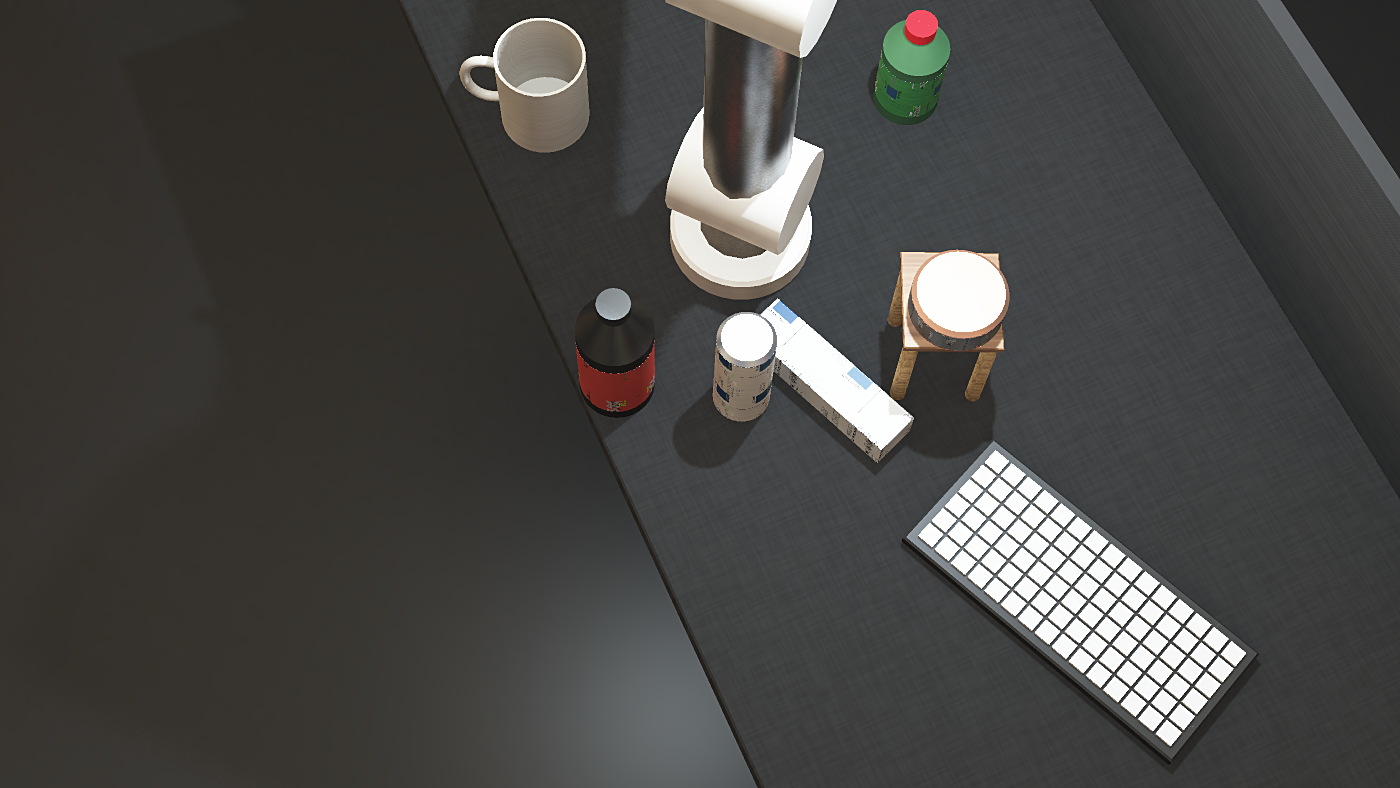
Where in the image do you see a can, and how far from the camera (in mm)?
(958, 300), 1650 mm

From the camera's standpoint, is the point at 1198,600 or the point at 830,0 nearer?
the point at 830,0

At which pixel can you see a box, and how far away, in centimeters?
[835,385], 175.3 centimeters

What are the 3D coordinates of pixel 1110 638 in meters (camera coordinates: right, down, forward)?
(0.361, 0.215, 1.683)

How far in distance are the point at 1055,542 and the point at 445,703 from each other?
0.93 meters

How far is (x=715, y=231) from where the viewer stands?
5.815 ft

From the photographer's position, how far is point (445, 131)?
2665 mm

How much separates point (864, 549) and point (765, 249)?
0.29m

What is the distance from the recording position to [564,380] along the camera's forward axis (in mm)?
2523

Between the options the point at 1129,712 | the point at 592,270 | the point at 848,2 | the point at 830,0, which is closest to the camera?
the point at 830,0

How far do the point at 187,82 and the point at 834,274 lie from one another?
1.25m

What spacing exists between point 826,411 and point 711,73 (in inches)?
14.63

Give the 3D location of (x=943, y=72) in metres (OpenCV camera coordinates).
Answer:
(0.234, -0.309, 1.839)

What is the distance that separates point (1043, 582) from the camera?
1.70m

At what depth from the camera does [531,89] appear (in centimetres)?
190.4

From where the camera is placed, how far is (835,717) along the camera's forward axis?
1.67 meters

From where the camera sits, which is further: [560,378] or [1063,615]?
[560,378]

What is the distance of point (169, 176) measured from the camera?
2629 mm

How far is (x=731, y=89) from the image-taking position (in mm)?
1529
